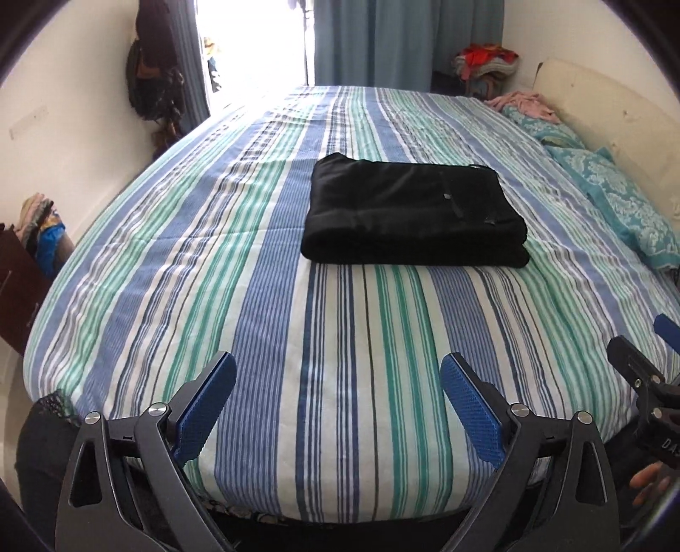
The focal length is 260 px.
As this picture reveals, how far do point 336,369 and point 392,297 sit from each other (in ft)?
0.33

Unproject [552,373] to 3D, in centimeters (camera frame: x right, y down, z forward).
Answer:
(23.6, 10.1, 20.0)

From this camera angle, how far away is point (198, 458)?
0.511 ft

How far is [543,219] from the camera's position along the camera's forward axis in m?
0.42

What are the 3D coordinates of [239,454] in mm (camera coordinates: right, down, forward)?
(-77, 137, 163)

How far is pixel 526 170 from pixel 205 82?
2816 millimetres

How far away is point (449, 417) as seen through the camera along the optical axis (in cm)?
18.2

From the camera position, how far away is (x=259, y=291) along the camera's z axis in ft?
0.91

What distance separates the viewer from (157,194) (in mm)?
465

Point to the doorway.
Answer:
[254, 43]

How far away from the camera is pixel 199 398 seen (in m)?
0.07

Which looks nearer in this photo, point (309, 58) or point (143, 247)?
point (143, 247)

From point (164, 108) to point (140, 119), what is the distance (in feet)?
1.06

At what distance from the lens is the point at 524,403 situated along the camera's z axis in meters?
0.18

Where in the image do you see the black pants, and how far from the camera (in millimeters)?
(414, 212), 320 millimeters

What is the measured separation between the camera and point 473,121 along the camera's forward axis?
0.89m

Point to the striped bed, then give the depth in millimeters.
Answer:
(340, 382), 207 millimeters

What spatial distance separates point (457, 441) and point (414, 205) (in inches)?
11.46

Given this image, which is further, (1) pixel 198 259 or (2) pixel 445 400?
(1) pixel 198 259

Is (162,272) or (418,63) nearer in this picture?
(162,272)
